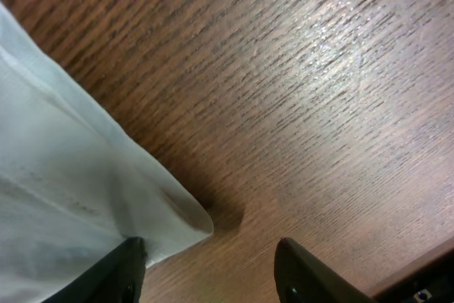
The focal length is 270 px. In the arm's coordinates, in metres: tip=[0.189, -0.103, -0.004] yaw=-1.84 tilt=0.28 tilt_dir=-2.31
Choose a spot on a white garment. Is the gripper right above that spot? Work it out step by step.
White garment: pixel (56, 188)
Where the gripper would land: (203, 234)
Gap right in the picture ~ -0.042 m
Gap up in the picture ~ 0.030 m
Picture right, in the arm's axes = (cos(yaw), sin(yaw)) = (cos(-1.84), sin(-1.84)) = (-0.266, -0.964)
Picture up, in the arm's axes = (-sin(yaw), cos(yaw)) = (0.964, -0.266)
Move = gap right * picture right + gap up * picture up = -0.042 * (-0.266, -0.964) + 0.030 * (0.964, -0.266) = (0.040, 0.033) m
New position = tip + move = (0.189, -0.103) + (0.040, 0.033) = (0.229, -0.070) m
Distance to move = sqrt(0.040**2 + 0.033**2) = 0.052 m
Lined up (within 0.02 m)? 0.052 >= 0.02, so no
